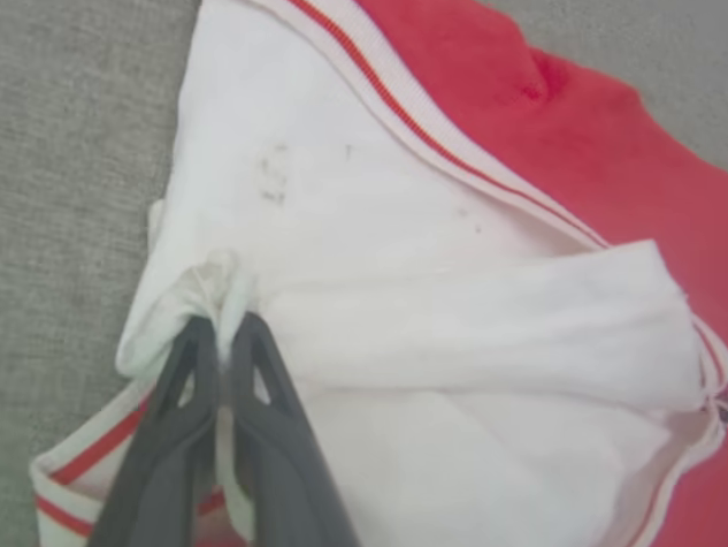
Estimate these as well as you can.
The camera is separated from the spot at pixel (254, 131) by 5.5 inches.
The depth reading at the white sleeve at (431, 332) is 5.1 inches.
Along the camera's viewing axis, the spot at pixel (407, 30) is 6.7 inches out.
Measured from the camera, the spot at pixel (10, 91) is 4.7 inches away.
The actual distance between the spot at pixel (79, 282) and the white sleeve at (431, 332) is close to 3.1 inches.
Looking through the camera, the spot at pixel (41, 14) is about 5.1 inches away.
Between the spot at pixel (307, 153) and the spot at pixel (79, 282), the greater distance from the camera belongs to the spot at pixel (307, 153).
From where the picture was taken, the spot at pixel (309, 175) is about 5.7 inches away.
